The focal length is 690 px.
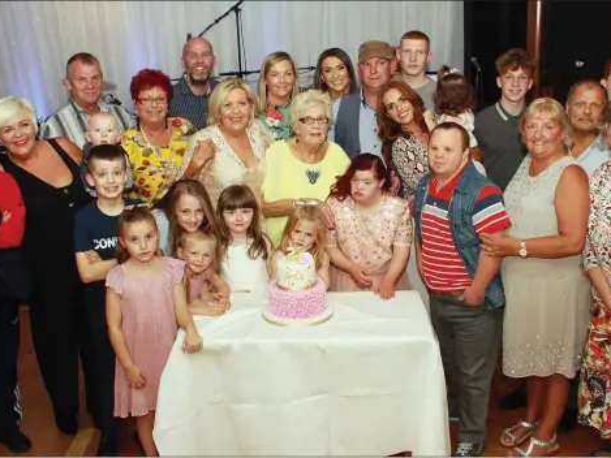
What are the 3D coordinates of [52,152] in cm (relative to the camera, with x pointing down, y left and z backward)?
(-32, 104, -285)

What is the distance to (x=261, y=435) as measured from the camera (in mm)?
2397

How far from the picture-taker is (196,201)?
2648 millimetres

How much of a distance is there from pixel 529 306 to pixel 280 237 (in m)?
1.04

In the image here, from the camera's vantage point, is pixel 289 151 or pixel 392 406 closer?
pixel 392 406

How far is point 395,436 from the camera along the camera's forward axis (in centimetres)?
240

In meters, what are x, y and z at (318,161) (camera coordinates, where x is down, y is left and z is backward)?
(-0.29, -0.06, -2.96)

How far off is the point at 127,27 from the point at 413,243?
4.59 metres

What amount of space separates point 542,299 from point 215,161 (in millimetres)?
1468

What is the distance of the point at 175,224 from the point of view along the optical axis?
2684 millimetres

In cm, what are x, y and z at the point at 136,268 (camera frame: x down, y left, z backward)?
(14, 62, -251)

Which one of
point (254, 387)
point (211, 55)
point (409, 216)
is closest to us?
point (254, 387)

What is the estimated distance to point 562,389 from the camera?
2737 millimetres

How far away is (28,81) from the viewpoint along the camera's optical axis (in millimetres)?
6741

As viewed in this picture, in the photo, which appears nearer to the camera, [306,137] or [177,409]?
[177,409]

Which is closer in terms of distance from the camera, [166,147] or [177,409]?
[177,409]

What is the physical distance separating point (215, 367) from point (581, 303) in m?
1.41

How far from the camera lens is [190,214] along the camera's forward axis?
2.64 meters

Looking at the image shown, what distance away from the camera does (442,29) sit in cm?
619

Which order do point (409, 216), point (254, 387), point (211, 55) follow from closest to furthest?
point (254, 387) < point (409, 216) < point (211, 55)

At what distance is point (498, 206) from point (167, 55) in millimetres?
4814

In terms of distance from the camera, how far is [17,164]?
2747 mm

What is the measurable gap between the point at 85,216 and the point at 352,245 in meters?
1.05
